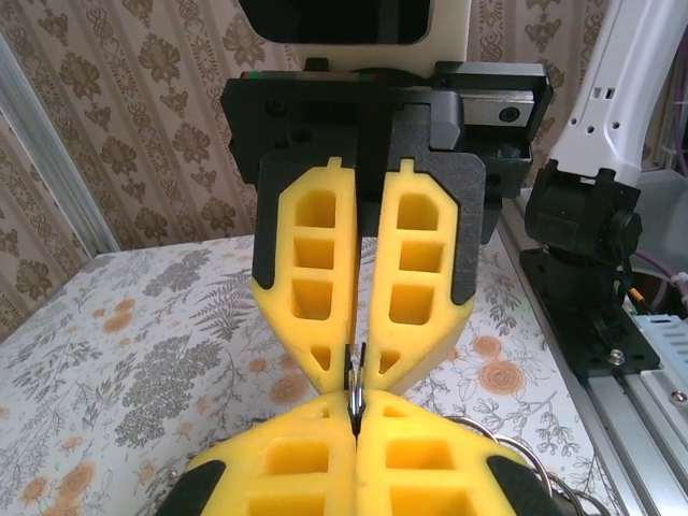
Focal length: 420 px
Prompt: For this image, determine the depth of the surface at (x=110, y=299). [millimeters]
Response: 633 mm

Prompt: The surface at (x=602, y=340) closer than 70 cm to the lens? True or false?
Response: True

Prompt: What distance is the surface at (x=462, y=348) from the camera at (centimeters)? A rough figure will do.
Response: 42 cm

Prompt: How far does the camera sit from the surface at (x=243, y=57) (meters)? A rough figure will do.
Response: 0.63 m

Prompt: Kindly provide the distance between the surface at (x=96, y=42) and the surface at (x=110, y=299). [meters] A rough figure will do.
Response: 0.39 m

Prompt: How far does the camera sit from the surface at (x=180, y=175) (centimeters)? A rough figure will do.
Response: 74 cm

